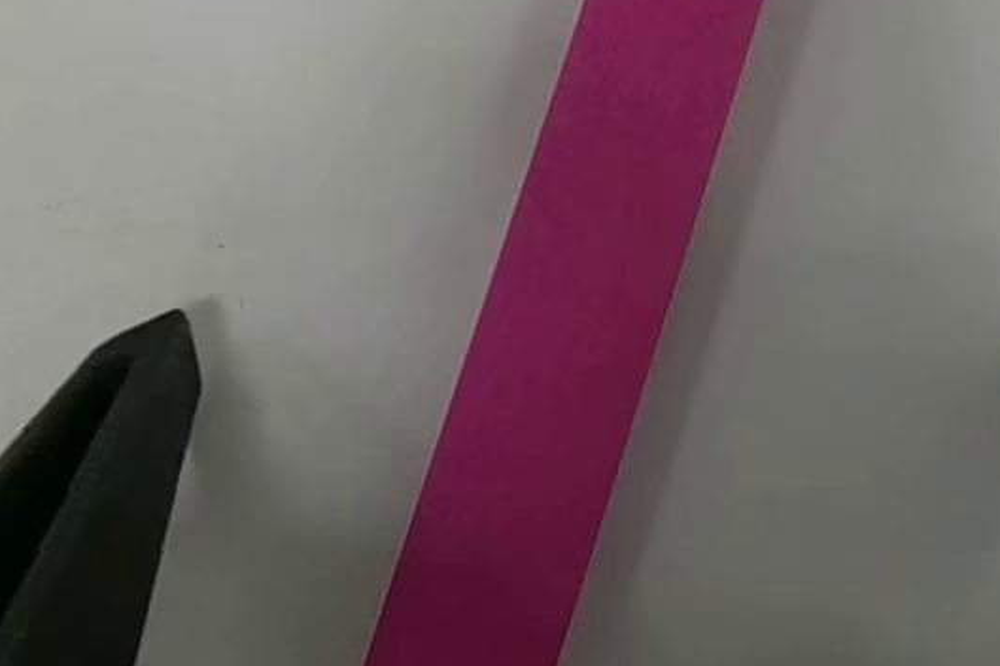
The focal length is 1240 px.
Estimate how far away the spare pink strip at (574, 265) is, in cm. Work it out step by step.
Physical size ≈ 1.8 cm
Opposite edges: (503, 243), (674, 297)
Size in the image = √((674 - 503)² + (297 - 243)²) = 179 px
Distance = focal length × physical size / size in the image = 1240 × 1.8 / 179 = 12.5 cm
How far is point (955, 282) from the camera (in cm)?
13.1
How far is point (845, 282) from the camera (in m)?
0.13
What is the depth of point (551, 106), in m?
0.13
